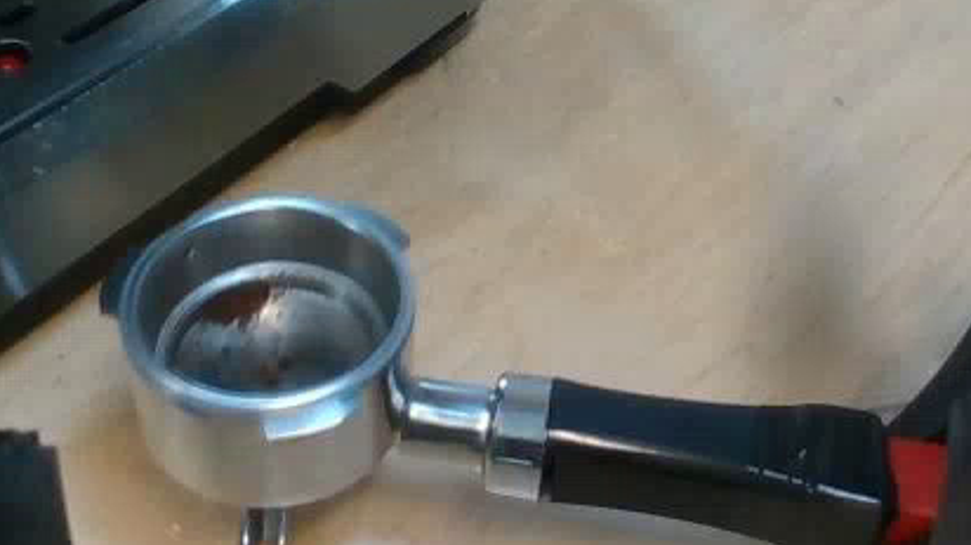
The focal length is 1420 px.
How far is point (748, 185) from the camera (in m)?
0.430
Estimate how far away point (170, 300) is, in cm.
29.5
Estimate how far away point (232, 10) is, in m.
0.369
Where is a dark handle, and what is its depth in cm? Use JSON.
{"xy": [795, 480], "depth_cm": 28.7}
